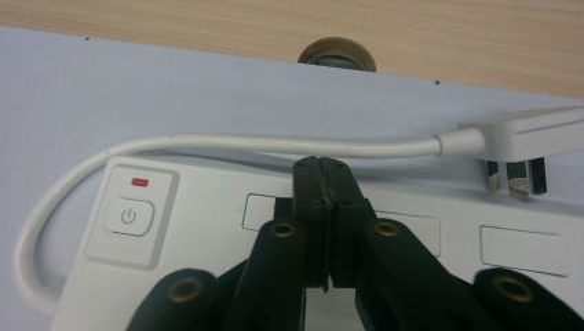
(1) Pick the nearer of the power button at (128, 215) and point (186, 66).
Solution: That's the power button at (128, 215).
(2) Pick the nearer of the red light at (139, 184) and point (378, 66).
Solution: That's the red light at (139, 184).
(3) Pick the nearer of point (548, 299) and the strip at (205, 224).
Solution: That's point (548, 299).
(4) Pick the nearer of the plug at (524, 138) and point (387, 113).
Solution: That's the plug at (524, 138).
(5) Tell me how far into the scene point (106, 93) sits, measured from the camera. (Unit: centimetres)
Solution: That's 16.3cm.
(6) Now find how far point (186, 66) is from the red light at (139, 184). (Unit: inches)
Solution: approx 3.1in
